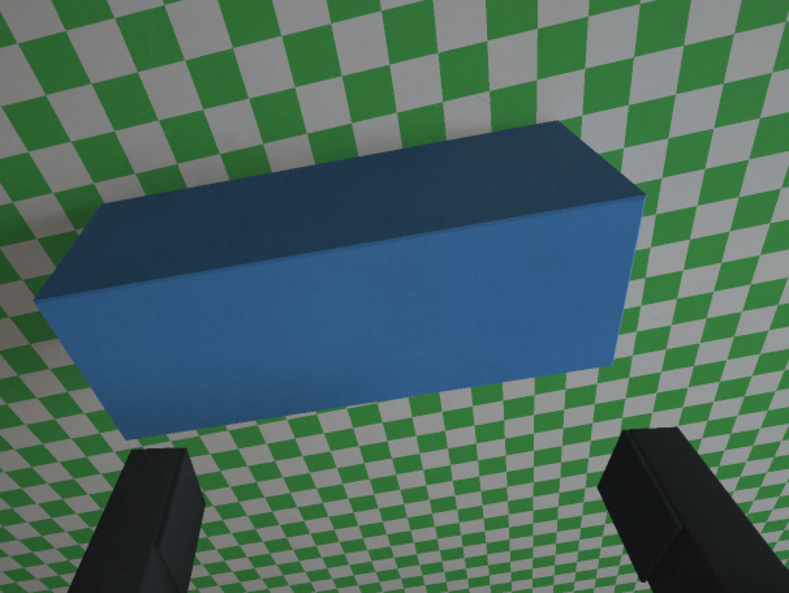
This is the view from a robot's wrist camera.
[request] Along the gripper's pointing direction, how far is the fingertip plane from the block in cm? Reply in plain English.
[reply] Projected onto the approach axis, the distance from the fingertips to the block comes to 2.7 cm.
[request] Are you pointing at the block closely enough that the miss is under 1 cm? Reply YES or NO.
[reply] NO
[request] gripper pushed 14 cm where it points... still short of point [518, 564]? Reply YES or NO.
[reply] NO
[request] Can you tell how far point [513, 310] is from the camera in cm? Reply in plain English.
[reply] Measured from the camera, point [513, 310] is 11.5 cm away.
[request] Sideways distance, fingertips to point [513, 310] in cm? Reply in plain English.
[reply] Compared with the fingertips, point [513, 310] sits off to the side by 2.7 cm right.
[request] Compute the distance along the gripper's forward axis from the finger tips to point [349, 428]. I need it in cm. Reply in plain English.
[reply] The forward offset of point [349, 428] from the gripper's fingertips along the tool axis is 7.2 cm.
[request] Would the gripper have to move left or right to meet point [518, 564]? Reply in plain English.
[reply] Relative to the end effector, point [518, 564] falls on the right.
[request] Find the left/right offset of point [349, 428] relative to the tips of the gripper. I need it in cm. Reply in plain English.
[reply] The lateral shift required before the jaws line up with point [349, 428] is 0.7 cm left.
